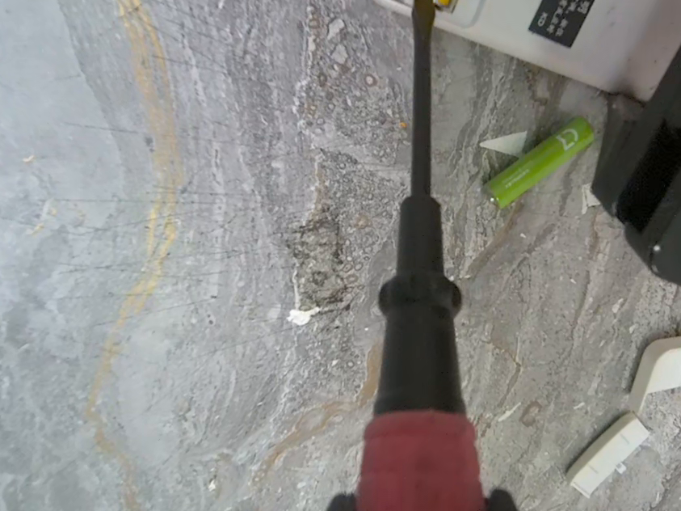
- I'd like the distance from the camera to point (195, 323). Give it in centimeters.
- 18.9 cm
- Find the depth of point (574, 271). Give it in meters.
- 0.222 m
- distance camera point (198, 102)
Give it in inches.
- 6.2 in
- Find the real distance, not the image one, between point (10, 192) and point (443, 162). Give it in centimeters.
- 12.6 cm
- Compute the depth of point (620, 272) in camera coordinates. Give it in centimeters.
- 23.0 cm
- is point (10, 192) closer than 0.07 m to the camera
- no
